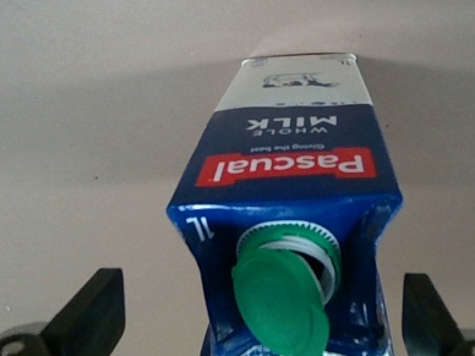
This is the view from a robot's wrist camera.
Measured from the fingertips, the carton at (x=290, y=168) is 5 centimeters away.
